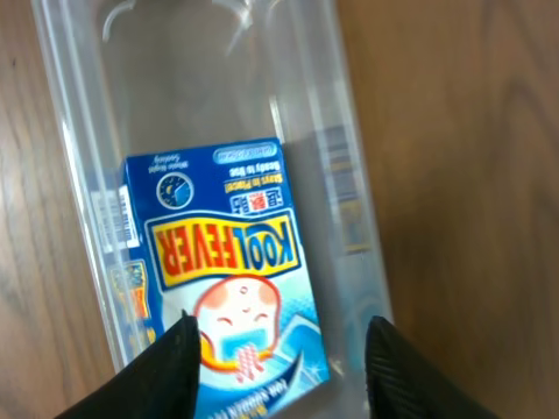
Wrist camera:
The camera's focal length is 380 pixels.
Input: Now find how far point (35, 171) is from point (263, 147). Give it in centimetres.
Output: Roughly 14.5 cm in a straight line.
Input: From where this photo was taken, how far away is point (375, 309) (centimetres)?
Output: Point (375, 309) sits about 30.2 cm away.
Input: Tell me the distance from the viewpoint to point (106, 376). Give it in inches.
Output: Its depth is about 9.8 in.
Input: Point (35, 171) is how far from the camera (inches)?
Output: Estimated at 9.4 in.
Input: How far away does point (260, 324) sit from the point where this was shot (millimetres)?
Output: Point (260, 324) sits about 230 mm away.
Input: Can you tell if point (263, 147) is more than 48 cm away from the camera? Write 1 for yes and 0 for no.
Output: 0
